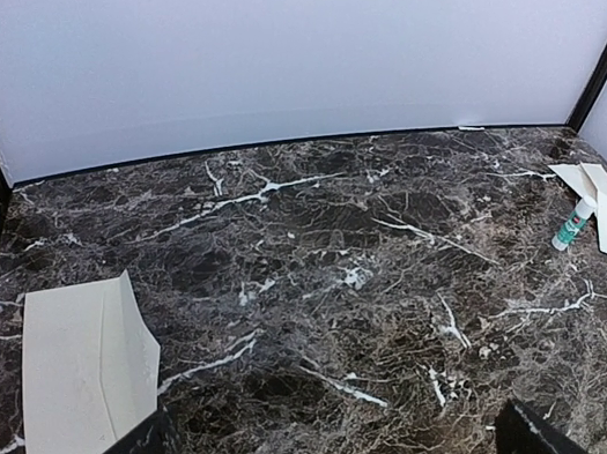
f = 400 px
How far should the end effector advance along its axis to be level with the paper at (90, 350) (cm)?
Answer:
16.4
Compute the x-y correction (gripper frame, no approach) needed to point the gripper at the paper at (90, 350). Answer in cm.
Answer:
left by 22.2 / down by 14.4
